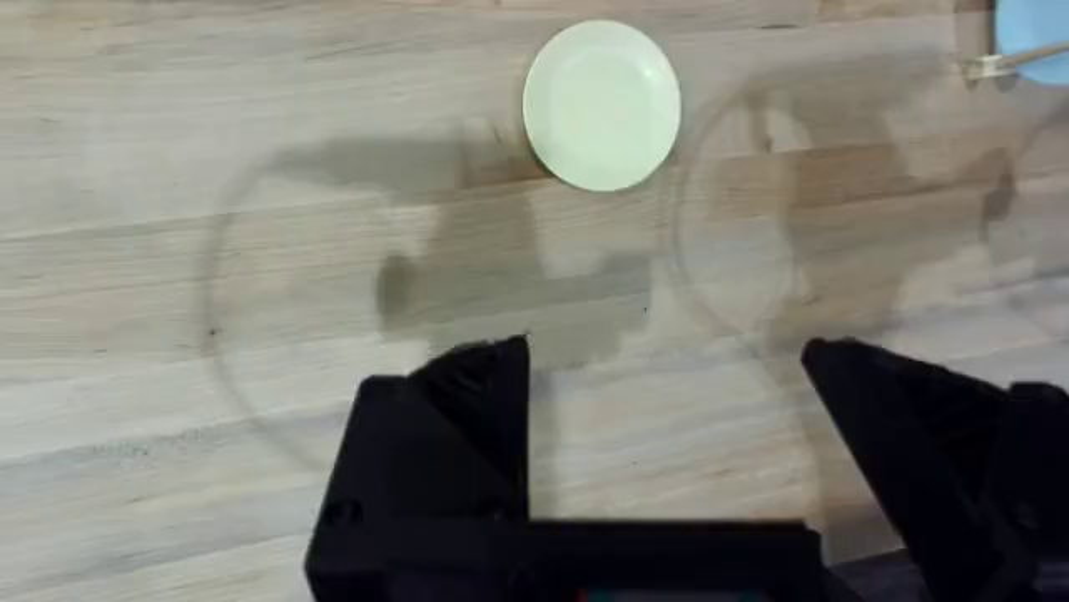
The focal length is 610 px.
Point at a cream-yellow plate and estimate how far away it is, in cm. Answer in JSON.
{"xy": [603, 106], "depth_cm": 42.7}
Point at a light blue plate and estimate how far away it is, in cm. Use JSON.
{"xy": [1026, 32], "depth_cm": 46.0}
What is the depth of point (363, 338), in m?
0.424
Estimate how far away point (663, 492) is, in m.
0.490
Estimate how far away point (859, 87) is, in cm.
46.9
